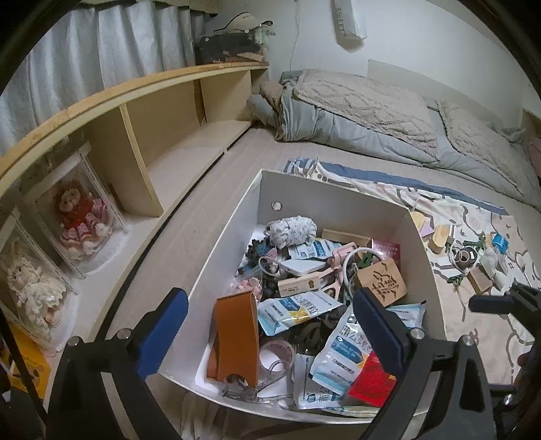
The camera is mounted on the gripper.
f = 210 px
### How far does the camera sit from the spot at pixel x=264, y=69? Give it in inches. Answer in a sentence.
The spot at pixel x=264, y=69 appears at a camera distance of 36.3 inches.

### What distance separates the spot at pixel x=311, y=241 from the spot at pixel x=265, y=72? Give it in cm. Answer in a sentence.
The vector from the spot at pixel x=311, y=241 to the spot at pixel x=265, y=72 has a length of 110.8 centimeters.

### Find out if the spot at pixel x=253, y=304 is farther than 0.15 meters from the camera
yes

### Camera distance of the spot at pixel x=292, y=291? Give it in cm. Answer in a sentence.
Along the camera's viewing axis, the spot at pixel x=292, y=291 is 26.1 centimeters out.

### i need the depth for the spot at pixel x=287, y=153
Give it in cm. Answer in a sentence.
Seen from the camera, the spot at pixel x=287, y=153 lies at a depth of 67.0 centimeters.

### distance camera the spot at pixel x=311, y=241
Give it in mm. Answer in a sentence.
In camera coordinates, the spot at pixel x=311, y=241 has a depth of 343 millimeters.

